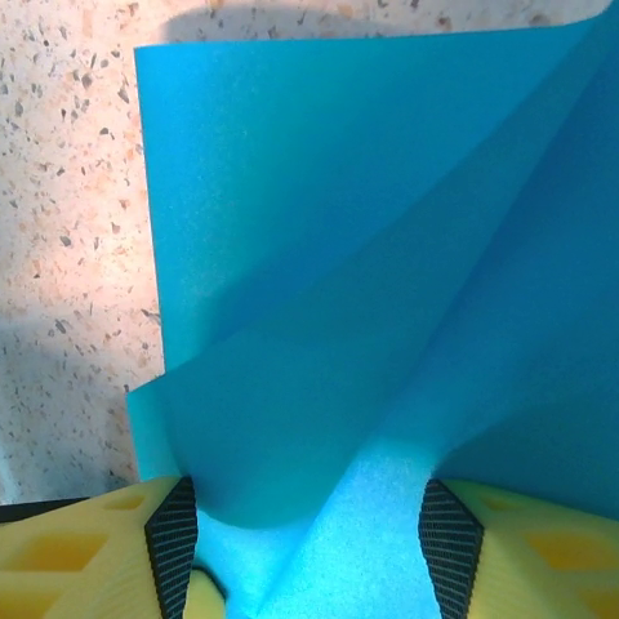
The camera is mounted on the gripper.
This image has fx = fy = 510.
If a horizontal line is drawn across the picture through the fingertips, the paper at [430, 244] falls above it.
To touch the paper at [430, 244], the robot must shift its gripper 1.7 cm right, 4.8 cm up and 0.5 cm forward.
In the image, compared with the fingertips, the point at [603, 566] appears lower.
